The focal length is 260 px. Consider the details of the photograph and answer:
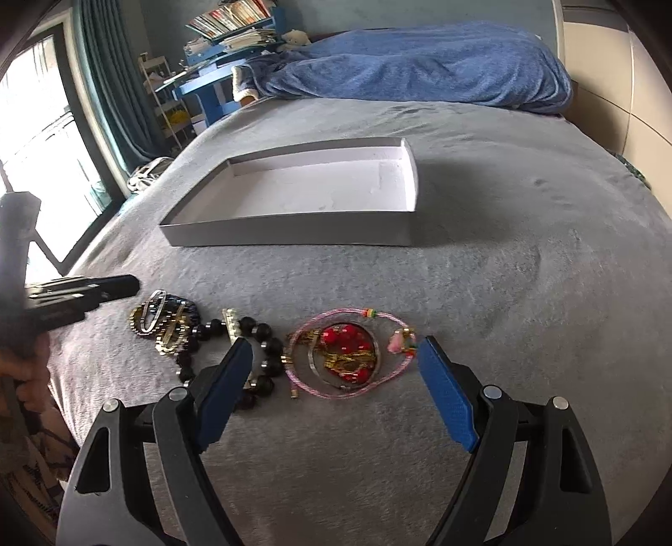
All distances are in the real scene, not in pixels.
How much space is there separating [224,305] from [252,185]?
0.221 metres

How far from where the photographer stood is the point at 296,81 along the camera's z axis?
815 millimetres

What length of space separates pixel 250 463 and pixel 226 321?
0.104m

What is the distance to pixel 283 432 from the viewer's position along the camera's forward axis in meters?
0.130

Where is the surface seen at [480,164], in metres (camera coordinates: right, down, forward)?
(0.219, -0.165, 0.313)

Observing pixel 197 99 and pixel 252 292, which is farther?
pixel 197 99

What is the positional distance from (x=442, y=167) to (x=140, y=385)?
0.429 meters

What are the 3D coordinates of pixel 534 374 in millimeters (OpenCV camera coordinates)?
(131, 64, 120)

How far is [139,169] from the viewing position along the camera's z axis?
1.356 meters

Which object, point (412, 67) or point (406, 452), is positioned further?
point (412, 67)

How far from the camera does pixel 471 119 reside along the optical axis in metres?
0.485

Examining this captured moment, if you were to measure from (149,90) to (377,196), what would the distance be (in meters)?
2.281

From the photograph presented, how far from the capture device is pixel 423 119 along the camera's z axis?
0.487 meters

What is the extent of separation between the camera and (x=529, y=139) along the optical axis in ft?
1.277

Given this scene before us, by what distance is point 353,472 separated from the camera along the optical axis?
0.357ft

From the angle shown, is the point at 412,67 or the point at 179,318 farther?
the point at 412,67

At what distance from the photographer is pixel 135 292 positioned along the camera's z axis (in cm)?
18.1
